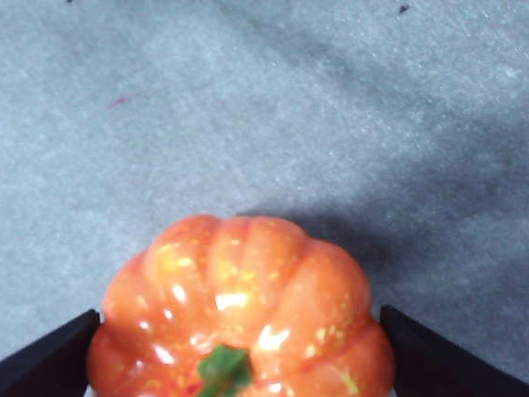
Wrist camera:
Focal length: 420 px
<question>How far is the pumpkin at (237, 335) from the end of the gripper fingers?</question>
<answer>The pumpkin at (237, 335) is 2.9 cm away.</answer>
